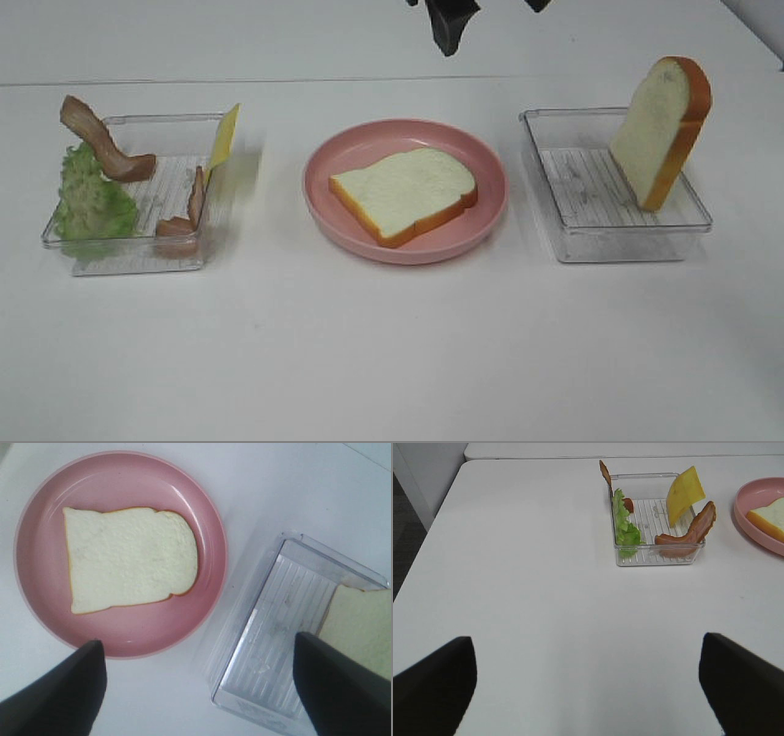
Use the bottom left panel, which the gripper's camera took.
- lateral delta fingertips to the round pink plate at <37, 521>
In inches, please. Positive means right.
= -6
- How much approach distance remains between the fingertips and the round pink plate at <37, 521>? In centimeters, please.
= 21
